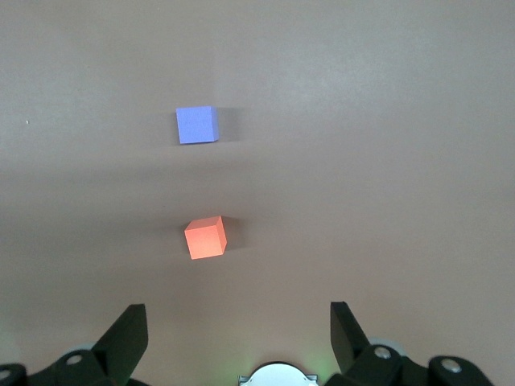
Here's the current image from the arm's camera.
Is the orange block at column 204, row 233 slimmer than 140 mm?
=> Yes
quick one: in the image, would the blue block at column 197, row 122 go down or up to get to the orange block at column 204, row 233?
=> Down
